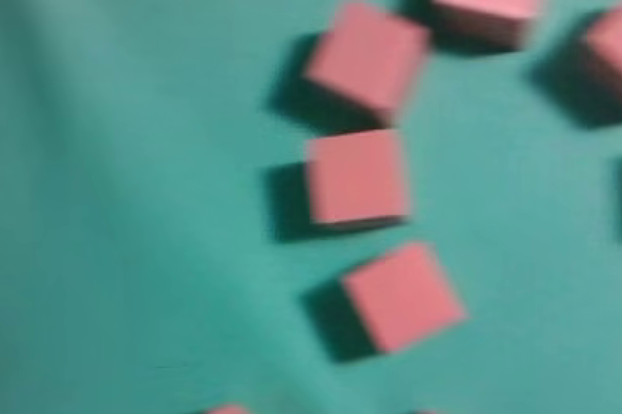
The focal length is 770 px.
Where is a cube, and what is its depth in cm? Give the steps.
Position in the image: (370, 57)
Opposite edges: (325, 36), (412, 80)
Apparent size = √((412 − 325)² + (80 − 36)²) = 97 px
Actual size ≈ 3.5 cm
Depth = focal length × actual size / apparent size = 770 × 3.5 / 97 = 27.8 cm
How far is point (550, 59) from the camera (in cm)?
28.2
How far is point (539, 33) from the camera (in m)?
0.284
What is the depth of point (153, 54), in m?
0.323
